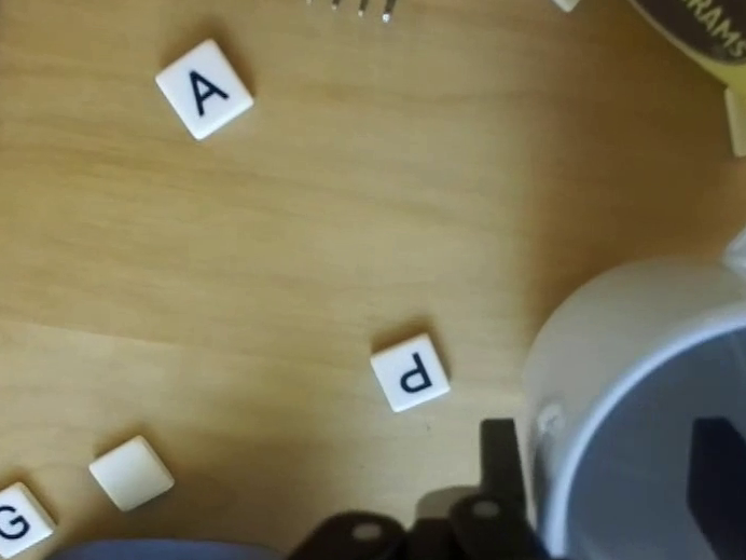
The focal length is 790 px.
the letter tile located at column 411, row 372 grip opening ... 20 mm
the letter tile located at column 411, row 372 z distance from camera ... 232 mm
